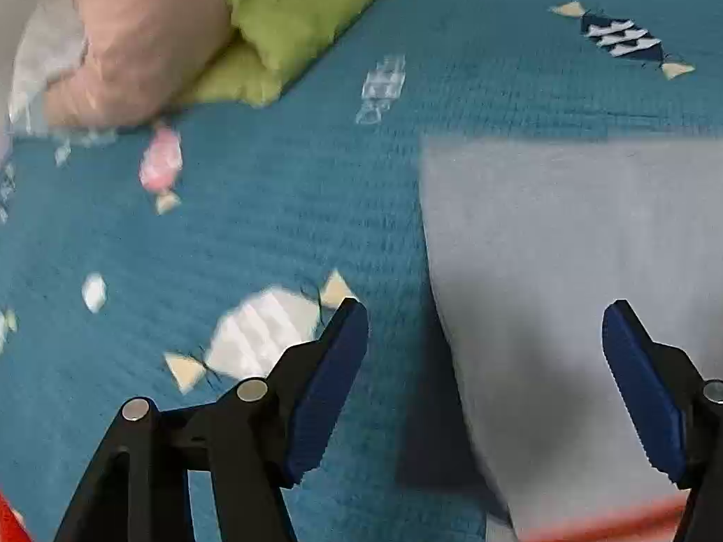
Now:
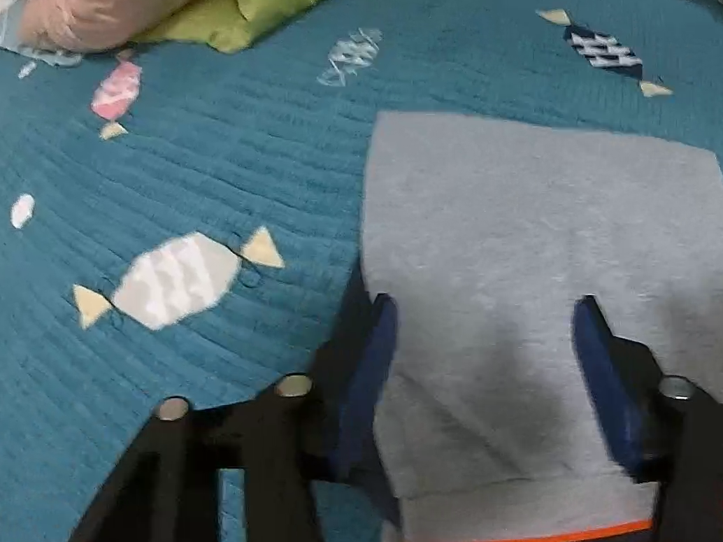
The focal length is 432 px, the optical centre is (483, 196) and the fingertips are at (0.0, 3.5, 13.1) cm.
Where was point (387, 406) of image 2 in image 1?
[476, 420]
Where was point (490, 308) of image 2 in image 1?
[556, 323]
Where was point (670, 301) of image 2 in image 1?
[714, 288]
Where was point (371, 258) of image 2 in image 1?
[441, 286]
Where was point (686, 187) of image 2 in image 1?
[716, 178]
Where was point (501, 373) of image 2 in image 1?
[571, 383]
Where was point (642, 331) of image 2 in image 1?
[690, 323]
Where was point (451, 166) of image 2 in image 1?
[500, 188]
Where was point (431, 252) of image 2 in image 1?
[497, 274]
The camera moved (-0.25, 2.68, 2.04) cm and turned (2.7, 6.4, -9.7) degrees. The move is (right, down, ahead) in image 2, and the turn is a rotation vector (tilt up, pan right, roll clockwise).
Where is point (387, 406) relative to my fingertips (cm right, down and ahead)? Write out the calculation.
In image 1: (476, 420)
Lens distortion: too large to triangulate
Depth by eye ~ 16.8 cm
Right of the camera ~ -4.2 cm
Down from the camera ~ 9.1 cm
From the fingertips = (right, down, depth) - fingertips = (-4.2, 9.1, 16.8) - (0.0, 3.5, 13.1) = (-4.2, 5.6, 3.7) cm
Is that point where the fingertips would close? no
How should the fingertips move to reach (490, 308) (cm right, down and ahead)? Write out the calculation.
In image 1: (556, 323)
Lens distortion: too large to triangulate
Depth by eye ~ 19.5 cm
Right of the camera = (x - centre x) * depth / focal length = (490 - 483) * 19.5 / 432 = 0.3 cm
Down from the camera = (y - centre y) * depth / focal length = (308 - 196) * 19.5 / 432 = 5.1 cm
From the fingertips = (right, down, depth) - fingertips = (0.3, 5.1, 19.5) - (0.0, 3.5, 13.1) = (0.3, 1.6, 6.4) cm
Is that point where the fingertips would close? no
